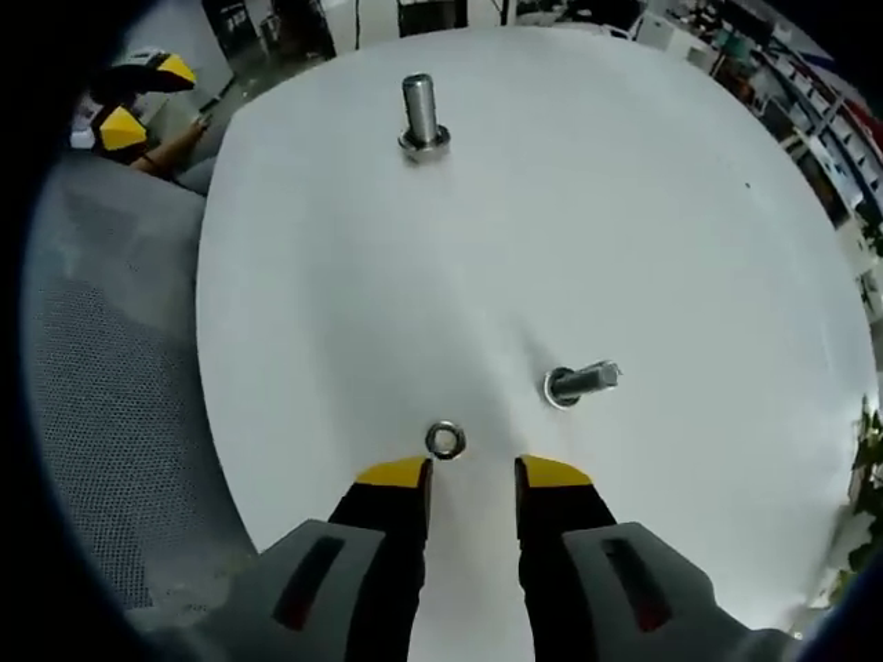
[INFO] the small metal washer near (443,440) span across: 2.0 cm.
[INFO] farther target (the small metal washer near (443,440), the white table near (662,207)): The white table.
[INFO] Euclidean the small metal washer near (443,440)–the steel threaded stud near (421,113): 19.5 cm.
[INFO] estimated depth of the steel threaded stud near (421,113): 14.9 cm.
